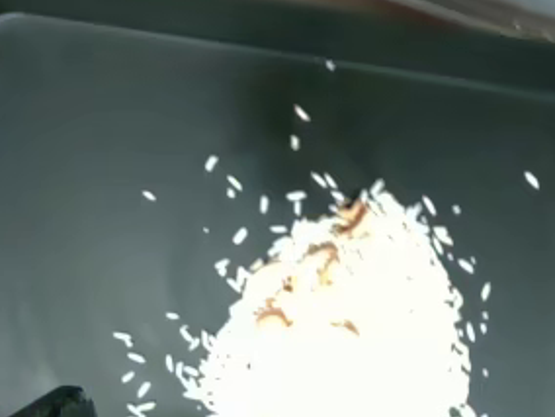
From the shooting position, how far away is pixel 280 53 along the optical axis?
0.810ft

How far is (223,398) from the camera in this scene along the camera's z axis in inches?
9.89

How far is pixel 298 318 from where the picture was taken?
248 millimetres

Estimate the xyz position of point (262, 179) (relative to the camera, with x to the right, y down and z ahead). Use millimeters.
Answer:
(-5, -11, 249)

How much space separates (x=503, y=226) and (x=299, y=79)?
0.328 feet

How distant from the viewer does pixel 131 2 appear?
0.226m

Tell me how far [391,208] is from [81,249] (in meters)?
0.120

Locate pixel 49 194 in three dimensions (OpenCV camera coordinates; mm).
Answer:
(-85, -5, 251)

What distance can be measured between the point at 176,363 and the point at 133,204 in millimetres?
63

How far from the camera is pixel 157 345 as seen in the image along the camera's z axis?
0.826 feet

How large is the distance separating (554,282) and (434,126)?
3.16 inches

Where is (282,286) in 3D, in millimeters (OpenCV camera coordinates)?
(3, 30, 248)

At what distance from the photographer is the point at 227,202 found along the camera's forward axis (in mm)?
249

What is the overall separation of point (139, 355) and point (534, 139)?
0.177 metres

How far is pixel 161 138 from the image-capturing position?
24.9 cm

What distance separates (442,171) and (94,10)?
144mm

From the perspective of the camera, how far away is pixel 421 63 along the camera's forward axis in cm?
24.1

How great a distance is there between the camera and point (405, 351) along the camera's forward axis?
0.248m
